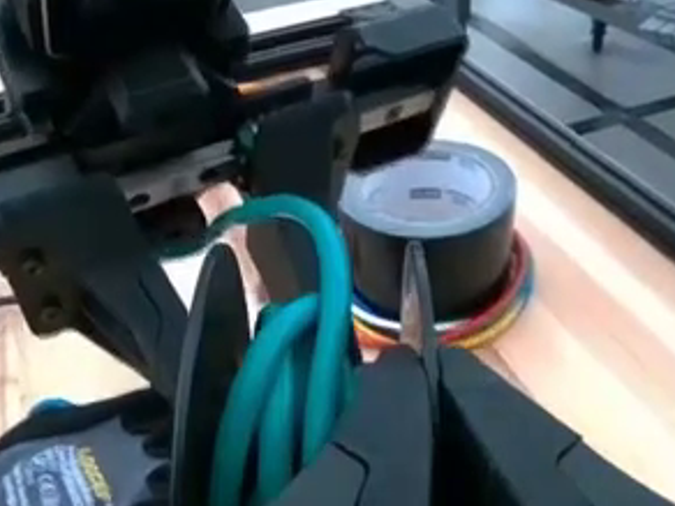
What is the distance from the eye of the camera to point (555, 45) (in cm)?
266.4

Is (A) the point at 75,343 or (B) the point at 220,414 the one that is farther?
(A) the point at 75,343

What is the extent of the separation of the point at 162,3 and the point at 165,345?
0.260ft

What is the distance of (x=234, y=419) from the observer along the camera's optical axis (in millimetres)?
105

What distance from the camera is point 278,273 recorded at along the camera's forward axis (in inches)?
7.77

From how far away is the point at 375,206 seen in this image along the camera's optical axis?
453 mm

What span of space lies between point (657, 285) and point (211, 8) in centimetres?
36.7

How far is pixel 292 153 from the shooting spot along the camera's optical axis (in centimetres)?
19.4

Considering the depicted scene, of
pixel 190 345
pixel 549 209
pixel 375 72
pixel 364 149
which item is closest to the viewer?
pixel 190 345

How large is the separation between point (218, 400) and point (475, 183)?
14.17 inches

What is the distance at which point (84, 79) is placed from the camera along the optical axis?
0.607ft

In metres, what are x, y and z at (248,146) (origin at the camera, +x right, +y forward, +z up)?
(-0.023, 0.198, 0.028)

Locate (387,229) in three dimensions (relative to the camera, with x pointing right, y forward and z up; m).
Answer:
(0.027, 0.409, 0.013)

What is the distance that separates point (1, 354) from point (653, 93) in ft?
7.47

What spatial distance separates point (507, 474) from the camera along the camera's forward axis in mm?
67

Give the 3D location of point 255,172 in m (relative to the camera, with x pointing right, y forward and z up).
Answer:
(-0.021, 0.192, 0.021)

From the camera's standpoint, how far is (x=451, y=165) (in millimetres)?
465

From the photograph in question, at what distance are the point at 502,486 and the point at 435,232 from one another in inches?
13.40

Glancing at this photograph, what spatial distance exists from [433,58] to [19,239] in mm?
121

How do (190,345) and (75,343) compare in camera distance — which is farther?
(75,343)

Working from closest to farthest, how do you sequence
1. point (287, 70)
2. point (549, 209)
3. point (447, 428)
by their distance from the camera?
point (447, 428)
point (549, 209)
point (287, 70)

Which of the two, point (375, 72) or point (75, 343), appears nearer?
point (375, 72)

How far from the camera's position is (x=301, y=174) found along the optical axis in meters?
0.20
